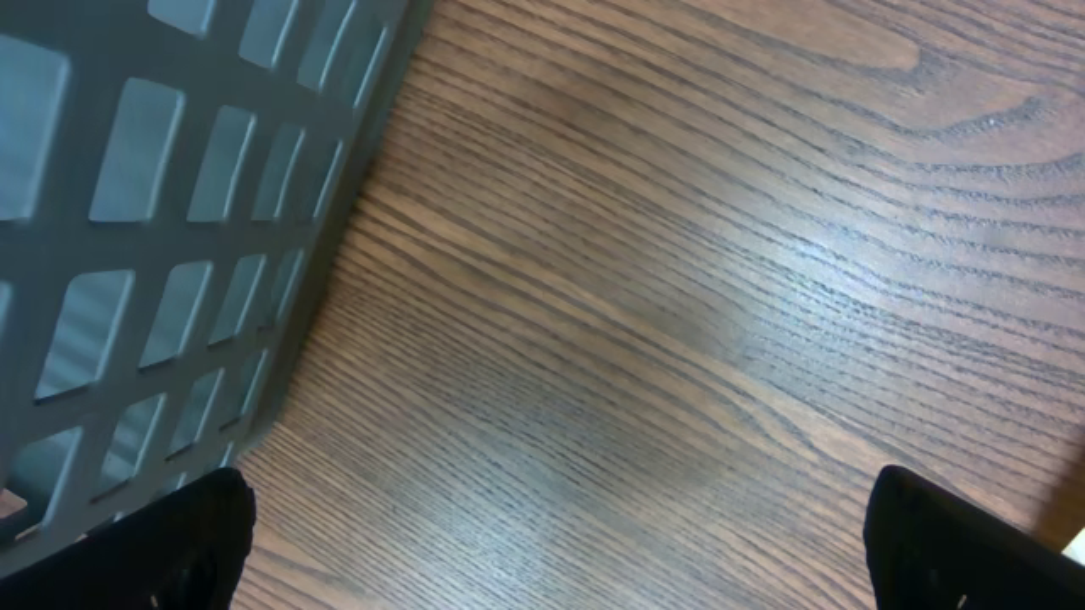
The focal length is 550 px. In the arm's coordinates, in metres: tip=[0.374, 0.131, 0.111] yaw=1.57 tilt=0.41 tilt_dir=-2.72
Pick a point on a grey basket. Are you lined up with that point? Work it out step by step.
Grey basket: at (194, 109)
Spot straight below the gripper: (597, 368)
Error right in the image ≈ -0.082 m
Error up in the image ≈ 0.075 m
Image right, in the arm's axes = (cos(yaw), sin(yaw)) = (cos(1.57), sin(1.57)) = (0.001, 1.000)
Image up, in the arm's axes = (-sin(yaw), cos(yaw)) = (-1.000, 0.001)
Move = error right × image right + error up × image up = -0.082 × (0.001, 1.000) + 0.075 × (-1.000, 0.001) = (-0.075, -0.082) m
Goal = tip + move = (0.374, 0.131) + (-0.075, -0.082) = (0.299, 0.049) m
Length of the move = √((-0.075)² + (-0.082)²) = 0.111 m
Lined up (within 0.02 m)? 0.111 ≥ 0.02, so no
